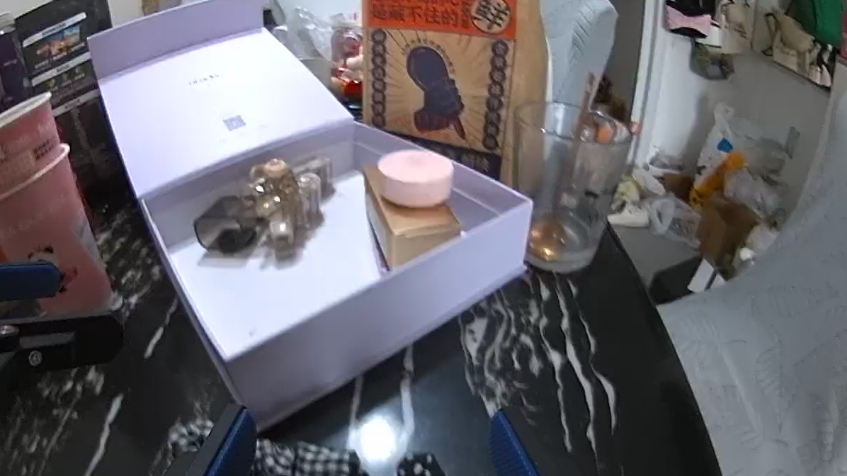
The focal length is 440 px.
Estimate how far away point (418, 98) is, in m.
0.36
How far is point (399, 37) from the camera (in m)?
0.34
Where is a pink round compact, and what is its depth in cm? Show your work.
Pixel: (415, 177)
Edge pixels: (382, 178), (452, 178)
Span in the image = 452 − 382 = 70 px
Actual span ≈ 4.4 cm
Depth = focal length × actual span / span in the image = 440 × 4.4 / 70 = 27.7 cm
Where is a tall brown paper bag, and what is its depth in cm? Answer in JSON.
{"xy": [450, 14], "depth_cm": 29.6}
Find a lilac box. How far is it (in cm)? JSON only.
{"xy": [202, 97], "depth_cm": 39.0}
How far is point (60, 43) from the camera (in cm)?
34.8
